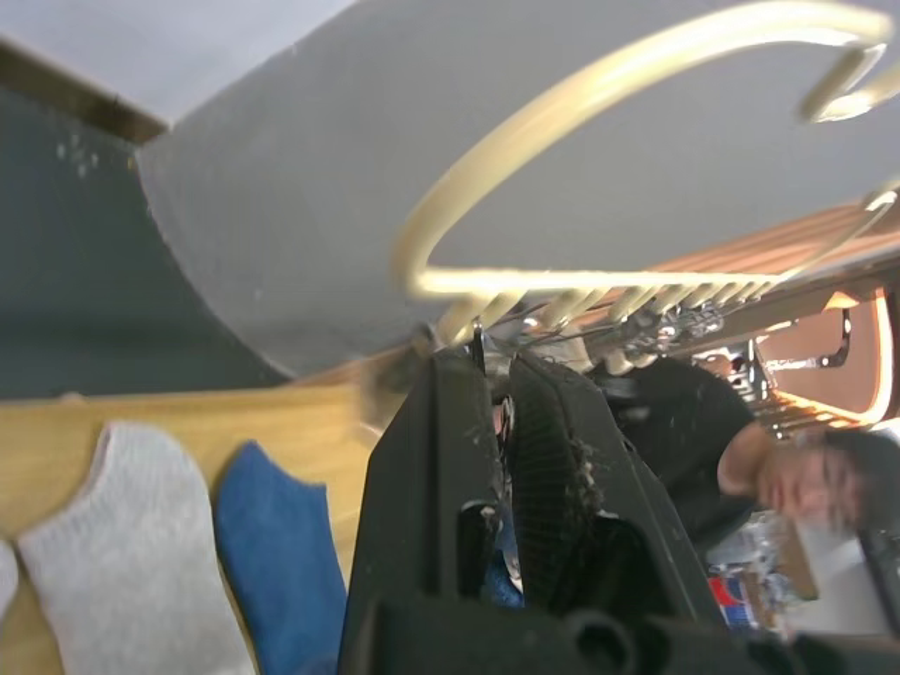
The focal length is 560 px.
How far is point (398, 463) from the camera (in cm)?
6.7
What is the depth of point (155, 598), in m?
0.27
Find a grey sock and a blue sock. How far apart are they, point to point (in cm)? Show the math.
Grey sock: at (123, 568), depth ≈ 26.0 cm
Blue sock: at (270, 516), depth ≈ 34.3 cm
Offset in the image plane ≈ 4.4 cm
Depth offset = 34.3 − 26.0 = 8.3 cm
Straight-line distance = √(offset in the image plane² + depth offset²) = √(4.4² + 8.3²) = 9.4 cm
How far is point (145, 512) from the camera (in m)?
0.28
